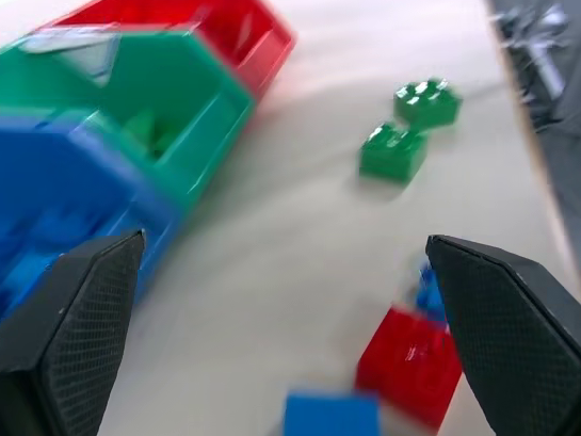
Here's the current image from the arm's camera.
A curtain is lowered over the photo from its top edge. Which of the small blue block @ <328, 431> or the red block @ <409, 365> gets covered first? the red block
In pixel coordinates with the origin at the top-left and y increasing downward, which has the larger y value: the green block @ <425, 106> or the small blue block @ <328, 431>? the small blue block
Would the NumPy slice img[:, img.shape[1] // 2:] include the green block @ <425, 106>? yes
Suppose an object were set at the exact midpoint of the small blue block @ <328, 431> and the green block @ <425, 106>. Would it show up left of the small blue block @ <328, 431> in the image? no
